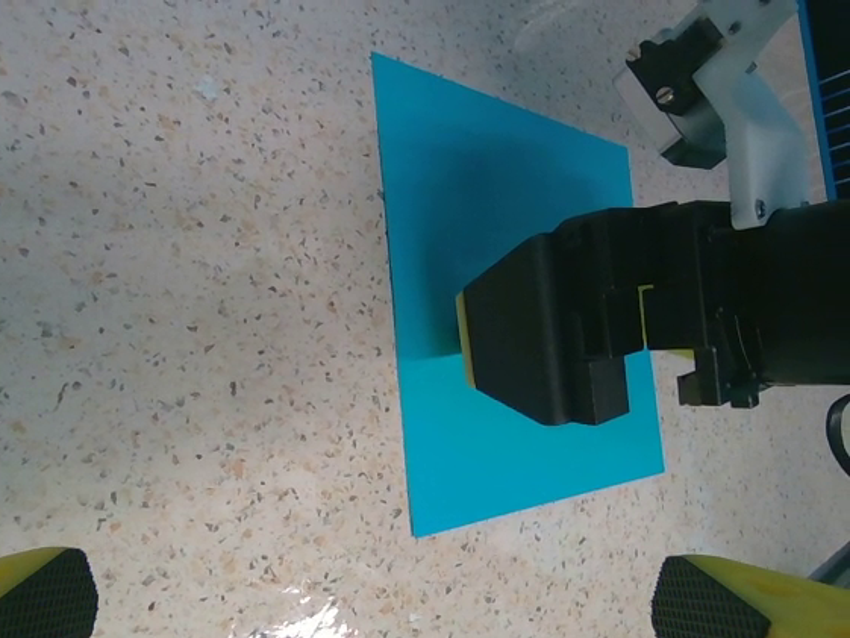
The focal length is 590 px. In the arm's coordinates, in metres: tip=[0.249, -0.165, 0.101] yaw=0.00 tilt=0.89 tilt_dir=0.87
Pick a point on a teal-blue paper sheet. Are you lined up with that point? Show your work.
Teal-blue paper sheet: pixel (481, 173)
Where the gripper would land if lowered straight down: (169, 526)
Gap right in the image ≈ 0.132 m
Gap up in the image ≈ 0.146 m
Image right, in the arm's axes = (cos(yaw), sin(yaw)) = (cos(0.00), sin(0.00)) = (1.000, 0.000)
Image up, in the arm's axes = (-sin(yaw), cos(yaw)) = (0.000, 1.000)
Move = gap right × image right + gap up × image up = 0.132 × (1.000, 0.000) + 0.146 × (0.000, 1.000) = (0.132, 0.146) m
New position = tip + move = (0.249, -0.165) + (0.132, 0.146) = (0.381, -0.019) m
Distance to move = √(0.132² + 0.146²) = 0.197 m
Lined up (within 0.02 m)? 0.197 ≥ 0.02, so no
